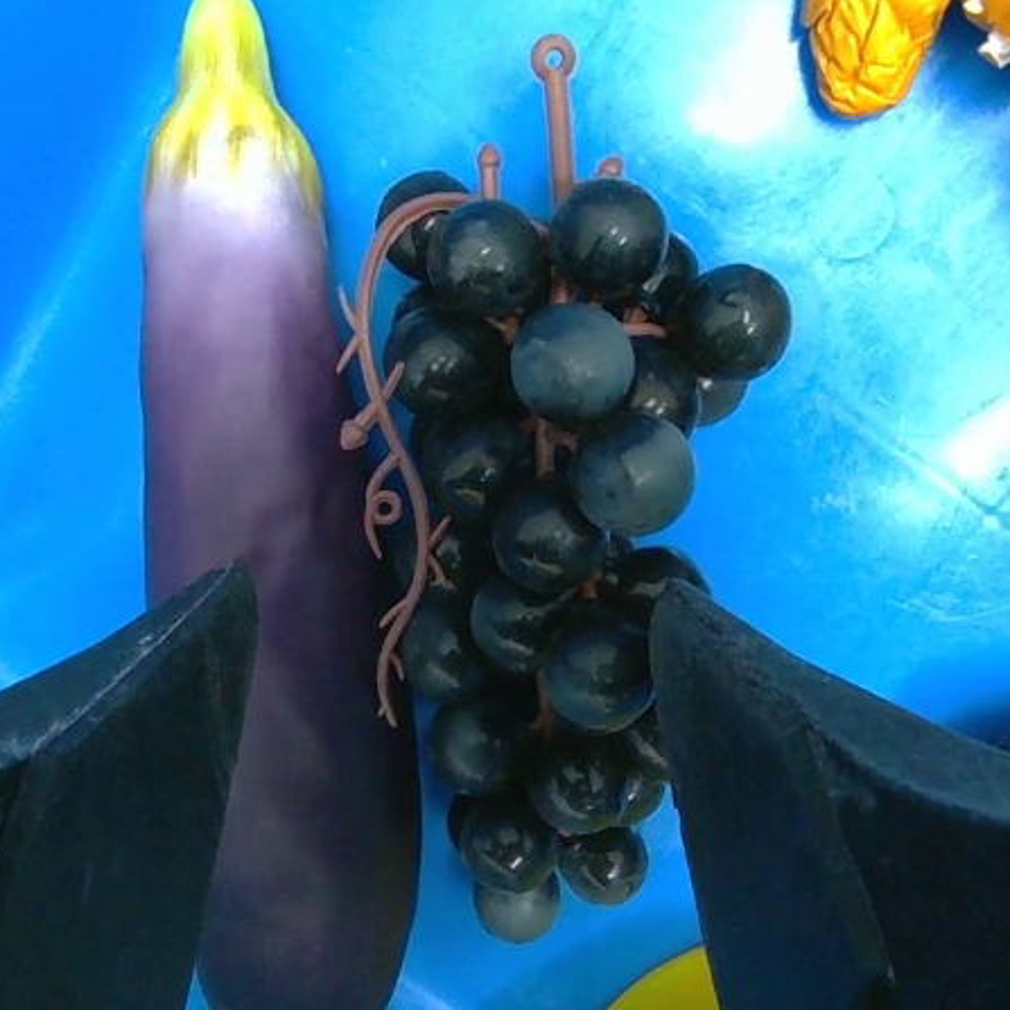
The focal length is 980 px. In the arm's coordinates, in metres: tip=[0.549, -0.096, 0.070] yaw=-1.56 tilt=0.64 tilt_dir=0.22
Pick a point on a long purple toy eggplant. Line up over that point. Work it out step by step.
Long purple toy eggplant: at (256, 491)
Spot straight below the gripper: (467, 561)
Error right in the image ≈ -0.035 m
Error up in the image ≈ 0.012 m
Image right, in the arm's axes = (cos(yaw), sin(yaw)) = (cos(-1.56), sin(-1.56)) = (0.011, -1.000)
Image up, in the arm's axes = (-sin(yaw), cos(yaw)) = (1.000, 0.011)
Move = error right × image right + error up × image up = -0.035 × (0.011, -1.000) + 0.012 × (1.000, 0.011) = (0.012, 0.035) m
Target = tip + move = (0.549, -0.096) + (0.012, 0.035) = (0.561, -0.061) m
Distance to move = √(0.012² + 0.035²) = 0.037 m
Lined up already (within 0.02 m)? 0.037 ≥ 0.02, so no
